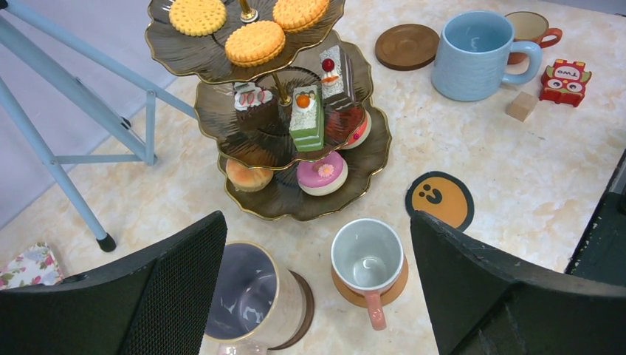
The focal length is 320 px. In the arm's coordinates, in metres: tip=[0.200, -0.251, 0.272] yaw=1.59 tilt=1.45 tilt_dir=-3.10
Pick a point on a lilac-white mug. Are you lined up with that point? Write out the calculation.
Lilac-white mug: pixel (251, 296)
Spot straight below the gripper: (365, 317)
Error right in the image: about -0.134 m
Error up in the image: about 0.027 m
Image right, in the arm's axes = (cos(yaw), sin(yaw)) = (cos(1.59), sin(1.59)) = (-0.019, 1.000)
Image up, in the arm's axes = (-sin(yaw), cos(yaw)) = (-1.000, -0.019)
Move = error right * image right + error up * image up = -0.134 * (-0.019, 1.000) + 0.027 * (-1.000, -0.019) = (-0.024, -0.135) m
Target = tip + move = (0.200, -0.251) + (-0.024, -0.135) = (0.176, -0.386) m
Length of the move = sqrt((-0.024)^2 + (-0.135)^2) = 0.137 m
Lined up (within 0.02 m)? 0.137 >= 0.02, so no
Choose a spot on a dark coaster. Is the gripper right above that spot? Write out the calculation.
Dark coaster: pixel (308, 311)
Spot straight below the gripper: (365, 317)
Error right in the image: about -0.064 m
Error up in the image: about 0.007 m
Image right, in the arm's axes = (cos(yaw), sin(yaw)) = (cos(1.59), sin(1.59)) = (-0.019, 1.000)
Image up, in the arm's axes = (-sin(yaw), cos(yaw)) = (-1.000, -0.019)
Move = error right * image right + error up * image up = -0.064 * (-0.019, 1.000) + 0.007 * (-1.000, -0.019) = (-0.006, -0.064) m
Target = tip + move = (0.200, -0.251) + (-0.006, -0.064) = (0.194, -0.315) m
Length of the move = sqrt((-0.006)^2 + (-0.064)^2) = 0.064 m
Lined up (within 0.02 m)? 0.064 >= 0.02, so no
